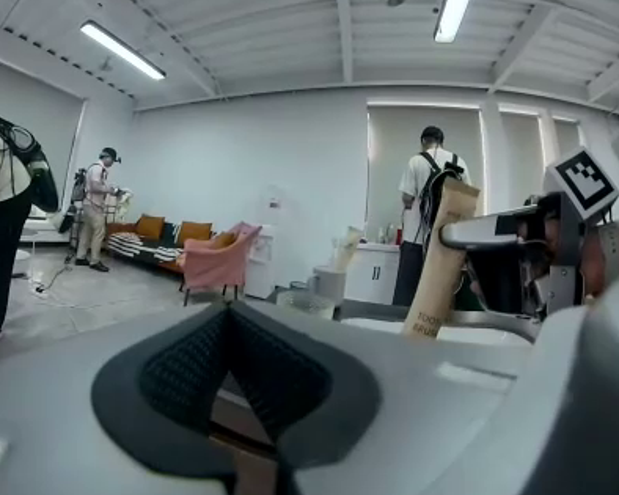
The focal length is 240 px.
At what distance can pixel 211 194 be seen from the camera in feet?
10.813

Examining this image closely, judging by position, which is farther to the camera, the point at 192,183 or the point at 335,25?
the point at 192,183

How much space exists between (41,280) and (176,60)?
306.4 centimetres

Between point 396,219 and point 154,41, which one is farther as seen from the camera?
point 396,219

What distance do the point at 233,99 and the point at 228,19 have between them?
5.145 ft

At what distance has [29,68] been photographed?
3.553 feet

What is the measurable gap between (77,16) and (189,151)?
8.465 ft

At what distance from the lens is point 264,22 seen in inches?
70.02

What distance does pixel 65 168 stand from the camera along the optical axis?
2366mm

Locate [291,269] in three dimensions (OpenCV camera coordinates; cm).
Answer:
(-23.2, 29.5, 324.4)

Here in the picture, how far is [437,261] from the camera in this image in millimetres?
256

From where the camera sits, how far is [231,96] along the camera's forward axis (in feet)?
10.283

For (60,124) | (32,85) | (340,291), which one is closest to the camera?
(340,291)

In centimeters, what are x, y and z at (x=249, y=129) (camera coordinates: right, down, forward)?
(-83.9, -175.7, 316.9)

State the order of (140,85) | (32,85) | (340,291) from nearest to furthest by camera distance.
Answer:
(340,291) → (32,85) → (140,85)

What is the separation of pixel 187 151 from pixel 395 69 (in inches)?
132.89

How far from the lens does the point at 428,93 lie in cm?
292.7

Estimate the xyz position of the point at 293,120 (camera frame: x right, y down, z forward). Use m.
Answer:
(-0.156, -1.801, 3.101)

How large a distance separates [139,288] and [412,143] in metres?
3.854

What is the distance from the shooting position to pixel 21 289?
3.816 feet

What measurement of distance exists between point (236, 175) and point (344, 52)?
2178 mm

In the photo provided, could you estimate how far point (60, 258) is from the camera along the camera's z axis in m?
2.133
